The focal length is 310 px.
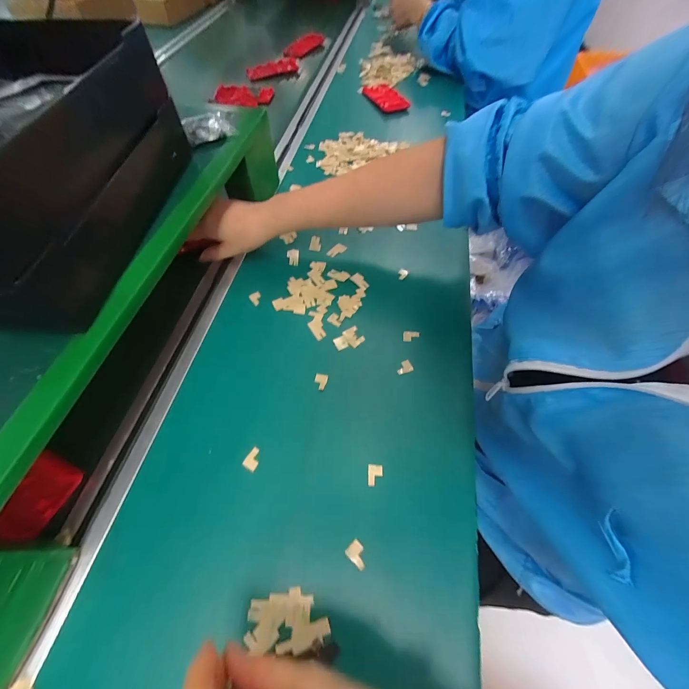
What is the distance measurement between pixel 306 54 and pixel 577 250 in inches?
35.41

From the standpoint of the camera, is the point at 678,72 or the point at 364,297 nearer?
the point at 678,72

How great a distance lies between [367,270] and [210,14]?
1.22 metres

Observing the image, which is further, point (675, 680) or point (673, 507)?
point (673, 507)

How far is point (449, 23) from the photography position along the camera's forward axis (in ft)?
2.10

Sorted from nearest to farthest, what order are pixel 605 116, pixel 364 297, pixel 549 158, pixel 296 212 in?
pixel 605 116
pixel 549 158
pixel 296 212
pixel 364 297

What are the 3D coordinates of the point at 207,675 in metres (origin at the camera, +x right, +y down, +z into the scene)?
(-0.068, 0.165, 0.155)

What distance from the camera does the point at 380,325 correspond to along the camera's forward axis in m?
0.38

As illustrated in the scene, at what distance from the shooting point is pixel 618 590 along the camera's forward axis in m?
0.19

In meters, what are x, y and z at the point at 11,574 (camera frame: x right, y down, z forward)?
(-0.216, 0.149, 0.202)

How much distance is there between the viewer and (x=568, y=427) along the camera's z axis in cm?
24.0

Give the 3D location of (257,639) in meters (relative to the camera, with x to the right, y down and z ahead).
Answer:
(-0.063, 0.213, 0.226)

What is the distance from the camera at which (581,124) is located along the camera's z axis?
23.1 centimetres

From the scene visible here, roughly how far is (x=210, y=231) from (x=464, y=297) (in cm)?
33.3

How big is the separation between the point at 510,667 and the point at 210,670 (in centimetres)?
96.6

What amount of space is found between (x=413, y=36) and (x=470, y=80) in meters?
0.31

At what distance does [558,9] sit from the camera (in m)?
0.62

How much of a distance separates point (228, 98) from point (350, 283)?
599mm

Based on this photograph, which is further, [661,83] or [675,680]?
[661,83]

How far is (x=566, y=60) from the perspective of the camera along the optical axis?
2.317 feet

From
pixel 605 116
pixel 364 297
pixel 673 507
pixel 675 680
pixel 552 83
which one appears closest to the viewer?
pixel 675 680

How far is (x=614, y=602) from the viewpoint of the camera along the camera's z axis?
7.45 inches

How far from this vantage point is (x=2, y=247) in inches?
12.90
